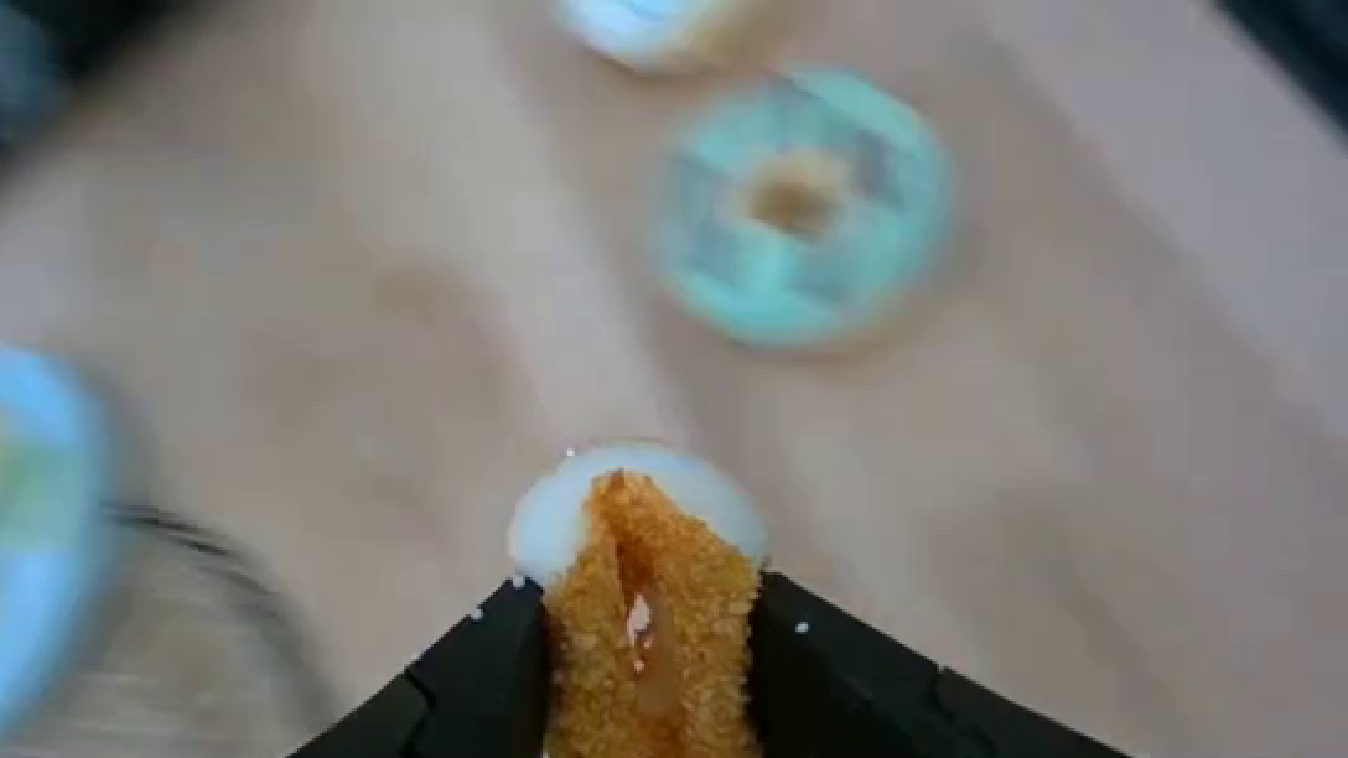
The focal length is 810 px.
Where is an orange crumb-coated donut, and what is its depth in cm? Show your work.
Position in the image: (650, 746)
Opposite edges: (556, 666), (749, 666)
Size in pixels = 749 - 556 = 193 px
Actual size ≈ 2.2 cm
Distance = focal length · actual size / size in pixels = 810 · 2.2 / 193 = 9.2 cm
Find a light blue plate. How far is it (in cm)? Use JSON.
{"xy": [23, 533], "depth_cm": 33.3}
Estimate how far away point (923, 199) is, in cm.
20.5
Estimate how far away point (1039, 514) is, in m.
0.207
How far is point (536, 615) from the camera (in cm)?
9.2
